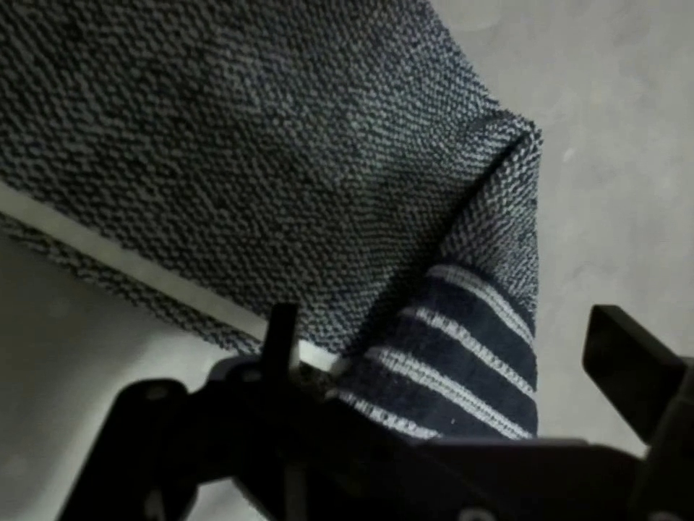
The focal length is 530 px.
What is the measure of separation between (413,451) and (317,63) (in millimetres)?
132

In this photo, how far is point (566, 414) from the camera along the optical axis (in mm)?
309

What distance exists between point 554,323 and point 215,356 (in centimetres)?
18.9

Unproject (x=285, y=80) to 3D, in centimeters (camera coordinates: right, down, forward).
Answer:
(-2.0, -5.8, 17.1)

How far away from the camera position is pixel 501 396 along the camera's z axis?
8.60 inches

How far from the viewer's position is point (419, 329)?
19.0cm

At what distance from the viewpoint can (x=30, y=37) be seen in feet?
0.46

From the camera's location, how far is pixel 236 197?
17.0 cm

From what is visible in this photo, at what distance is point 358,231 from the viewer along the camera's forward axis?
0.633 ft

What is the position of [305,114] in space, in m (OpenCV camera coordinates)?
(-0.014, -0.048, 0.176)

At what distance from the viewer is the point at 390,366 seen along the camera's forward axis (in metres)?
0.18

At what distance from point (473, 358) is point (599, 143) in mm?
156

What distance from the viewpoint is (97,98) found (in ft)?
0.48

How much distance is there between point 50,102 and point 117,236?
4.0 cm

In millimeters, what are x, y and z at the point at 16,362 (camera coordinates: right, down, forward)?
(-102, 32, 164)

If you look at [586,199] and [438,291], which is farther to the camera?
[586,199]

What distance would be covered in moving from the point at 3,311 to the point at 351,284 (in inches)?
4.34

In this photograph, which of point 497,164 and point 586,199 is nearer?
point 497,164

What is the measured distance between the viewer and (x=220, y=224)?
0.552 ft

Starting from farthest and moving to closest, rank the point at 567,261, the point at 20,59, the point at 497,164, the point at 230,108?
the point at 567,261 → the point at 497,164 → the point at 230,108 → the point at 20,59

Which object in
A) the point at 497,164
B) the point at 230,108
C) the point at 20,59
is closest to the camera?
the point at 20,59

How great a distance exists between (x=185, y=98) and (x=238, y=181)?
2.9 cm

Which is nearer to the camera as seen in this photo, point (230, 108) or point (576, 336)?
point (230, 108)
